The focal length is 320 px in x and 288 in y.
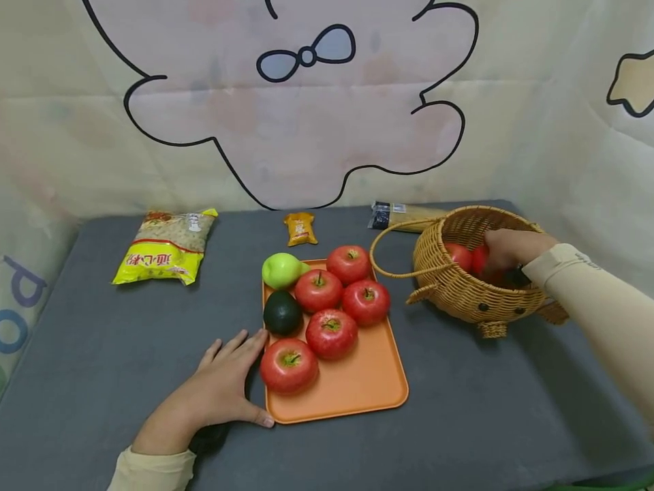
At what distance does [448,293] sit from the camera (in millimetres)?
514

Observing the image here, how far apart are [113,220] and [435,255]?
702mm

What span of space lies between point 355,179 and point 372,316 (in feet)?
1.16

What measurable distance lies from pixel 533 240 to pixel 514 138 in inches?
13.85

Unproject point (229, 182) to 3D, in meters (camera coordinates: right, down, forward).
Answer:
(-0.207, -0.150, 0.683)

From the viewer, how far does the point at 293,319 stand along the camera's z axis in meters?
0.52

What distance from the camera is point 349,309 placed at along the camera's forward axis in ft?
1.72

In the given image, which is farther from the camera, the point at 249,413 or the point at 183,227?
the point at 183,227

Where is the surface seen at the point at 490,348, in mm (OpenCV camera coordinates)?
(288, 201, 549)

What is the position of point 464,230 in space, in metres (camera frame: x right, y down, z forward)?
(0.292, -0.036, 0.665)

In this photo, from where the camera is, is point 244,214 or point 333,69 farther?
point 244,214

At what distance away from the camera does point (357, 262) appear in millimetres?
569

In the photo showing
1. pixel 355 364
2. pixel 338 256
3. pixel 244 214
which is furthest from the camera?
pixel 244 214

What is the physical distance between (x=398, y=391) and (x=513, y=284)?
26.5 cm

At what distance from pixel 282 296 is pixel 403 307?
0.762 ft

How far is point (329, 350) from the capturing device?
1.564 ft

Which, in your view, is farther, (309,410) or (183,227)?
(183,227)

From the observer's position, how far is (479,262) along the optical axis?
59.0cm

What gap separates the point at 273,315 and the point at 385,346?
0.20 meters

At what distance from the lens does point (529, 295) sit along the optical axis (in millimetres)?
474

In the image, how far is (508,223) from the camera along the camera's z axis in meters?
0.60

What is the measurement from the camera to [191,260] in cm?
60.2

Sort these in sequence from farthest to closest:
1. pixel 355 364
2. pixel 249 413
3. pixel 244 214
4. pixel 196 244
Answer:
pixel 244 214
pixel 196 244
pixel 355 364
pixel 249 413
